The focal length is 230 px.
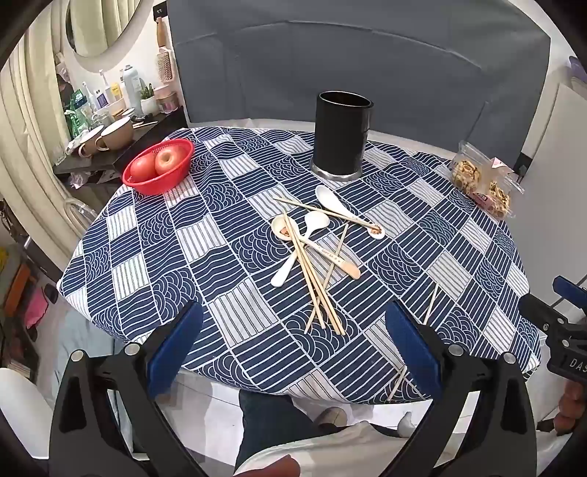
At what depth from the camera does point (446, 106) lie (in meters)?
0.45

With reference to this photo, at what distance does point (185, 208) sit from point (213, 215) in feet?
0.22

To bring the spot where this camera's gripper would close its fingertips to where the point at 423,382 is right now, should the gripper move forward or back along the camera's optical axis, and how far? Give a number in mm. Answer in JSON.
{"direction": "back", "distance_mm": 65}

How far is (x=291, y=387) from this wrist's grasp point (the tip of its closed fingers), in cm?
17.0

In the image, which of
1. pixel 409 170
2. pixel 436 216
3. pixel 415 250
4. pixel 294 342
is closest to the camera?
pixel 294 342

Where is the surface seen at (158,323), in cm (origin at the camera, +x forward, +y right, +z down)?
(26.9, -19.4, 12.1)

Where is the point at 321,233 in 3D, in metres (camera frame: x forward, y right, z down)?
(0.367, 0.046, -0.009)

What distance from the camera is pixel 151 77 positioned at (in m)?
0.52

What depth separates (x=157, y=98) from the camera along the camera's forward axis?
1.780ft

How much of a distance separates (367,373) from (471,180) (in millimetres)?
505

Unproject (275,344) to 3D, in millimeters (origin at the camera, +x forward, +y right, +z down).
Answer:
(261, -22, 131)

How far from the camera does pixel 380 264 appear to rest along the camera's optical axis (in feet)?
1.09

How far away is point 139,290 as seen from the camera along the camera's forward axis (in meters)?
0.30

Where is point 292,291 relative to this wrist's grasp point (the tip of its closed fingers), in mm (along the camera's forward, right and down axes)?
(177, 1, 37)

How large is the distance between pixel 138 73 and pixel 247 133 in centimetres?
51.9

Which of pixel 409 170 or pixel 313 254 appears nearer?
pixel 313 254

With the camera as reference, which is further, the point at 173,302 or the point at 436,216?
the point at 436,216

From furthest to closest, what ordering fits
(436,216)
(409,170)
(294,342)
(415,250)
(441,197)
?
(409,170) → (441,197) → (436,216) → (415,250) → (294,342)

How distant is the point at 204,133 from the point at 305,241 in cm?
49.1

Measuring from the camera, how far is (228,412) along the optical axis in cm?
70.8

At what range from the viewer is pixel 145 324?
0.869 ft

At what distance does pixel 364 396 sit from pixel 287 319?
14.5cm

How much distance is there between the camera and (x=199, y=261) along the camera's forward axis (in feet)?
1.09

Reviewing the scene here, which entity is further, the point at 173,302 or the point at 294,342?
the point at 173,302

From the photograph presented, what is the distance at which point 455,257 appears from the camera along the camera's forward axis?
0.34 meters

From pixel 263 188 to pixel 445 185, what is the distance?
436 mm

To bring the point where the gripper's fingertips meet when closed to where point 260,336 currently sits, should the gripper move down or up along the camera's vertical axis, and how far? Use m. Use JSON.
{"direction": "down", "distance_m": 0.089}
